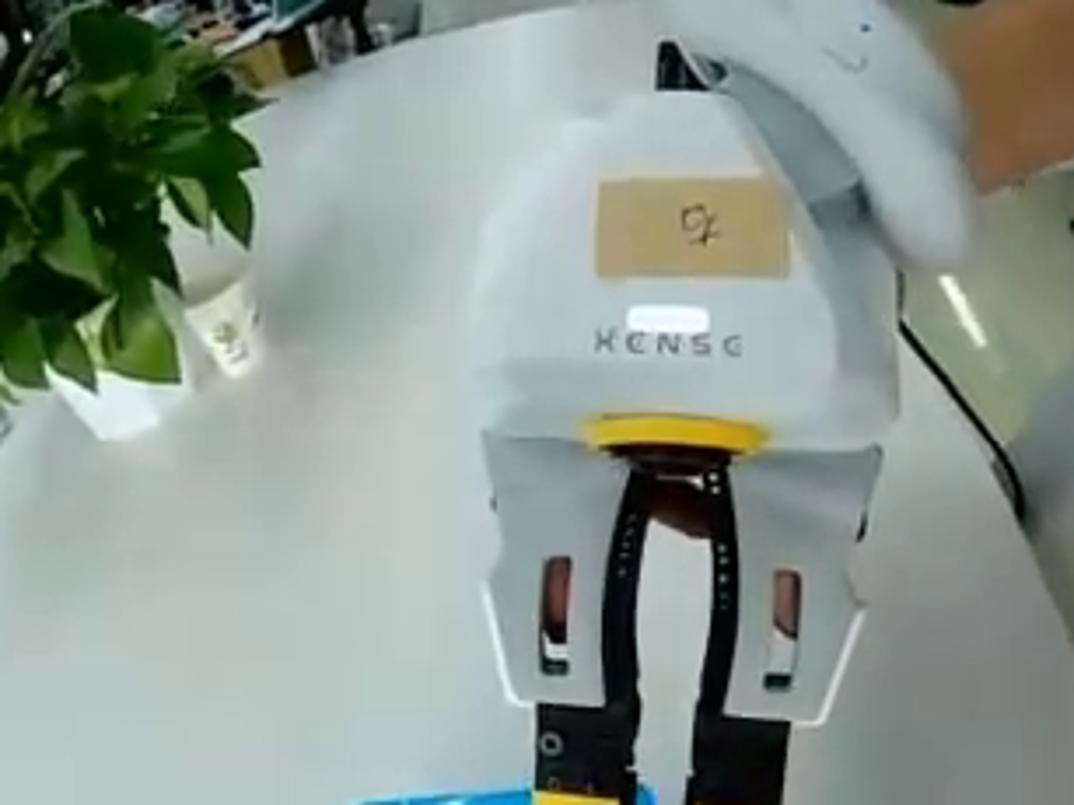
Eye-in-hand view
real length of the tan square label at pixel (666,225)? 26 mm, roughly.
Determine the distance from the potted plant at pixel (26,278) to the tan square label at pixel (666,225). approx 509 mm
